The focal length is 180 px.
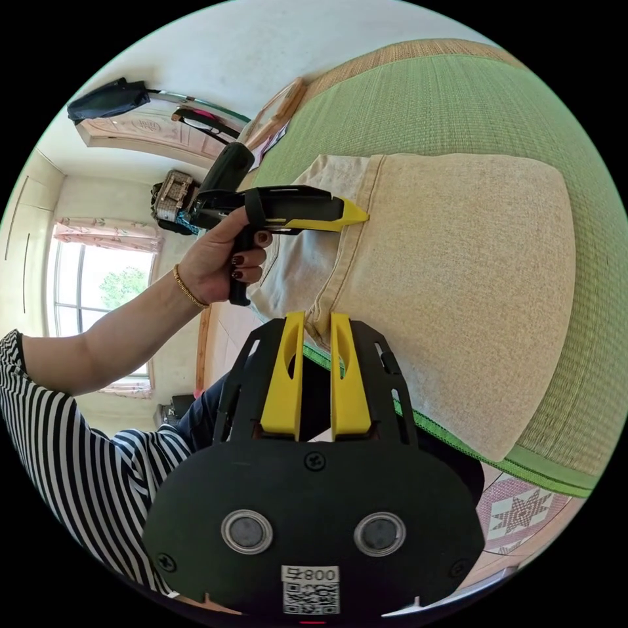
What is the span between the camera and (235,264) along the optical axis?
0.563ft

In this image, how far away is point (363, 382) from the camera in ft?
0.243

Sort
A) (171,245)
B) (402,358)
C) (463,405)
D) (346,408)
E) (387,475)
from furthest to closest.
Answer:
(171,245) > (402,358) > (463,405) > (346,408) > (387,475)

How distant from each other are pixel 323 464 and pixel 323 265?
0.192m

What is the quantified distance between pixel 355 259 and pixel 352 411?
5.95 inches

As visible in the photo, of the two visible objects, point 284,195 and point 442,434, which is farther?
point 284,195

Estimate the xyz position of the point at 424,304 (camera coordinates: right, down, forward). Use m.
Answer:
(0.088, -0.008, 0.130)

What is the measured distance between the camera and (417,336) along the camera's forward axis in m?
0.132

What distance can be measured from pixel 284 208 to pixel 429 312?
150 millimetres

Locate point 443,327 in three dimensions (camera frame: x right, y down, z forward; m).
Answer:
(0.098, 0.009, 0.118)

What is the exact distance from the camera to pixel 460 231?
0.359 ft

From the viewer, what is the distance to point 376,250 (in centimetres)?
16.4

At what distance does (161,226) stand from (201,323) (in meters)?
1.632

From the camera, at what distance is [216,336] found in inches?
93.91

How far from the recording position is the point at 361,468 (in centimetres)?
4.1

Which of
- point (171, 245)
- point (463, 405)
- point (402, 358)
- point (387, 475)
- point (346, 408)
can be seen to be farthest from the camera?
point (171, 245)

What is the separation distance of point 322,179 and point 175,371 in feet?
11.537

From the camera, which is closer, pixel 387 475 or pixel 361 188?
pixel 387 475

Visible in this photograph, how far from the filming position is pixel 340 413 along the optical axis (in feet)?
0.206

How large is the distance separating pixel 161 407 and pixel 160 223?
9.859ft

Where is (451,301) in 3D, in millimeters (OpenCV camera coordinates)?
(103, -10, 115)

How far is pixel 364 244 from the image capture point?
174 mm

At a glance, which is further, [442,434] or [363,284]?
[363,284]
